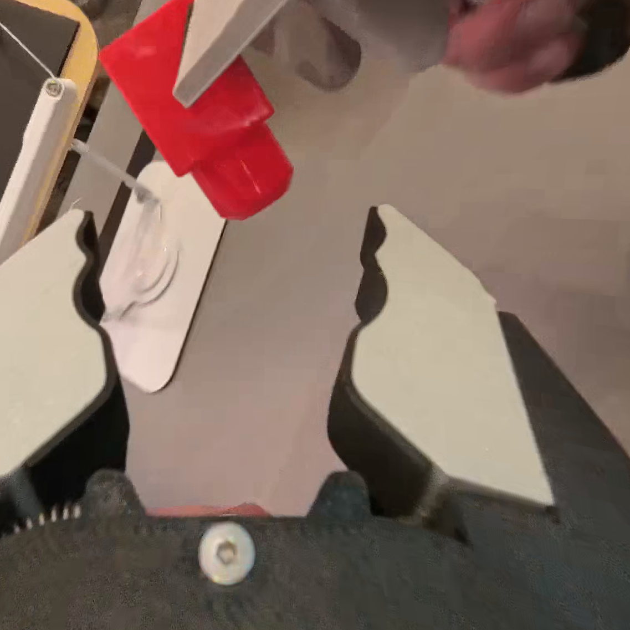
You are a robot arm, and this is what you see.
How much depth separates point (496,557) from point (356,51)?
About 95 mm.

What's the range from the camera to point (545,407)?
About 80 mm.

What's the range from the camera to point (452,417)?
About 76 mm.

In the actual world, point (494,66) is how far from point (155,69)?
About 122 mm.

Has point (494,66) got more than 100 mm of space between it and the camera?
Yes.

I want to know how far point (155,69) is from the camera.
About 97 mm.

